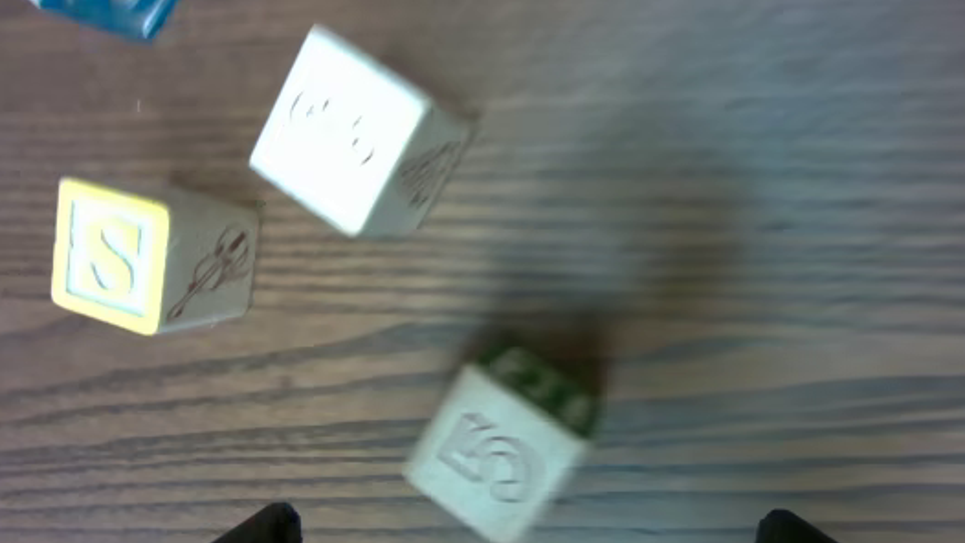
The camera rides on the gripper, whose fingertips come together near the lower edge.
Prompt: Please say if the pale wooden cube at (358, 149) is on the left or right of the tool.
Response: left

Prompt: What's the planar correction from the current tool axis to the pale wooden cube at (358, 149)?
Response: 1.4 inches left, 2.1 inches up

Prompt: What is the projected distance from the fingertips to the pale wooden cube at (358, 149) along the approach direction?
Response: 1.9 inches

